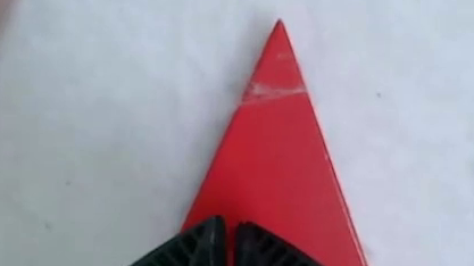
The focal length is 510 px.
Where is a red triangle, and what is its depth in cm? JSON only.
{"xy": [274, 150], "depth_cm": 12.8}
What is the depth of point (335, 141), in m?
0.130
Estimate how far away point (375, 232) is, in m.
0.135
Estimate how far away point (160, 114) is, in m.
0.128
